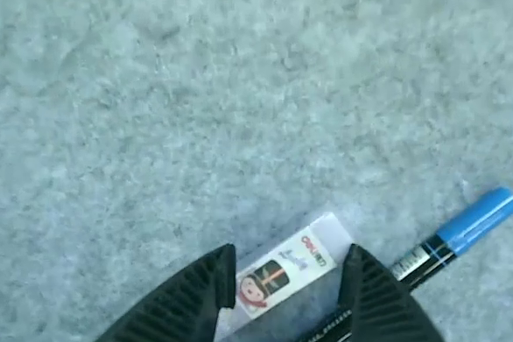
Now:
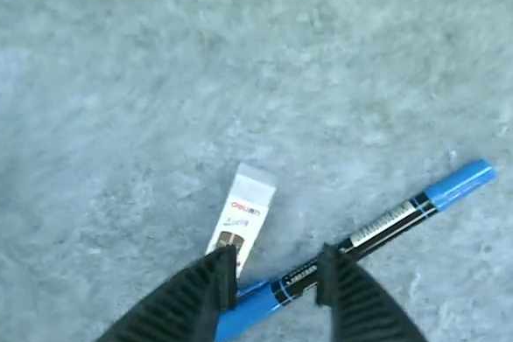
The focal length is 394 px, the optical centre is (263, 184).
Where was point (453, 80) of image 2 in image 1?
[450, 101]
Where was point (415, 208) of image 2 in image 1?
[429, 255]
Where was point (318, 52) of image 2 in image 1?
[292, 90]
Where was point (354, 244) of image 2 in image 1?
hidden
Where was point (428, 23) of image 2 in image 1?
[409, 42]
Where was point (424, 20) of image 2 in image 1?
[404, 40]
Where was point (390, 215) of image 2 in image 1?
[401, 266]
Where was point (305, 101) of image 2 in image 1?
[285, 145]
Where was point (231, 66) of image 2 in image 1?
[199, 117]
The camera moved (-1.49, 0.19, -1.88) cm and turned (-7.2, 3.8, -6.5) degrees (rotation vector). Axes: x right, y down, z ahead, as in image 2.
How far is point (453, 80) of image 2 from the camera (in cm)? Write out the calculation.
In image 1: (450, 101)
Lens distortion: small
With the camera's turn undone = (450, 101) rotated by (7.2, -3.8, 6.5) degrees = (435, 72)
Shift in x = 435 - 453 = -18 px
Pixels from centre = 435 - 263 = 172 px
Depth = (focal length · move right - pixels from centre · move ahead) / shift = (394 · (-1.49) - 172 · (-1.88)) / (-18) = (-587.06 - (-323.36)) / (-18) = -263.7 / (-18) = 14.6 cm
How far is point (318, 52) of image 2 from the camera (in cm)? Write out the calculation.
In image 1: (292, 90)
Lens distortion: small
With the camera's turn undone = (292, 90) rotated by (7.2, -3.8, 6.5) degrees = (280, 39)
Shift in x = 280 - 318 = -38 px
Pixels from centre = 280 - 263 = 17 px
Depth = (focal length · move right - pixels from centre · move ahead) / shift = (394 · (-1.49) - 17 · (-1.88)) / (-38) = (-587.06 - (-31.96)) / (-38) = -555.1 / (-38) = 14.6 cm
